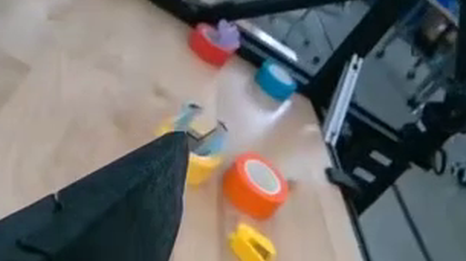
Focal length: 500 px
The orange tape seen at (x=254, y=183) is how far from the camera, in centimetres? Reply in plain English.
Maybe 45.6 cm.
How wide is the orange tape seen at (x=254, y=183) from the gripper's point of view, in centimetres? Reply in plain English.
5.6 cm wide.
